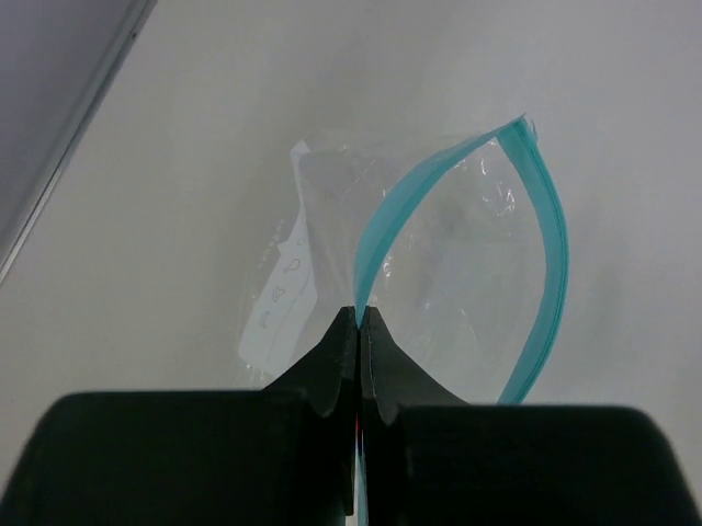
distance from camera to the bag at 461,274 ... 30.1 cm
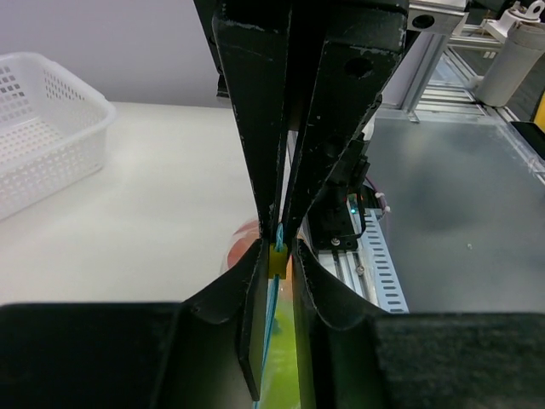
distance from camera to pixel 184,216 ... 49.9 cm
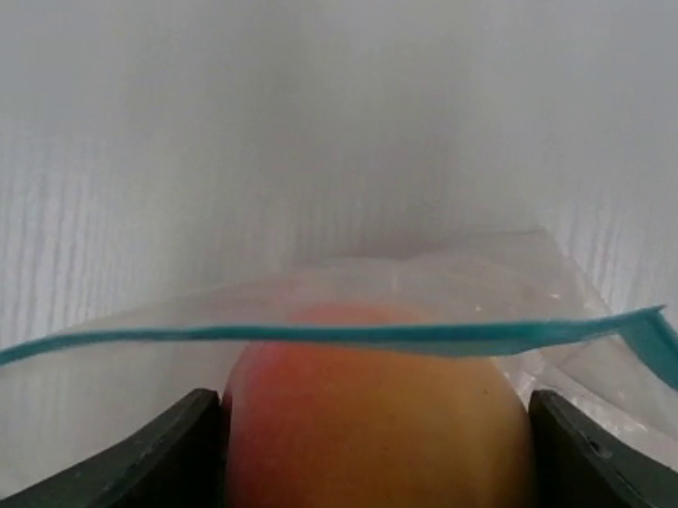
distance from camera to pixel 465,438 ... 11.3 cm
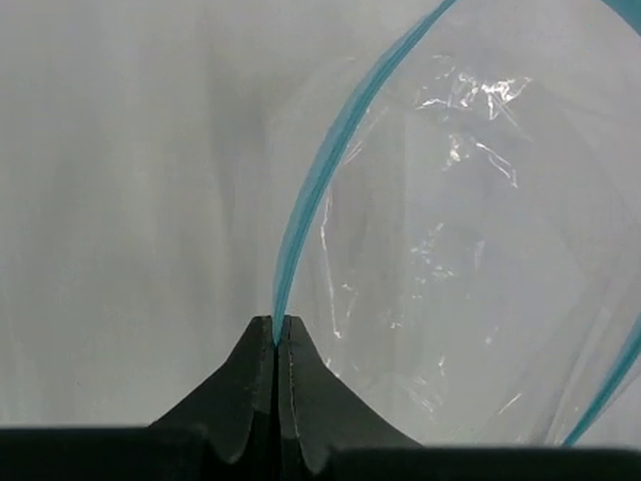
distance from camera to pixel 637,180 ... 38.2 cm
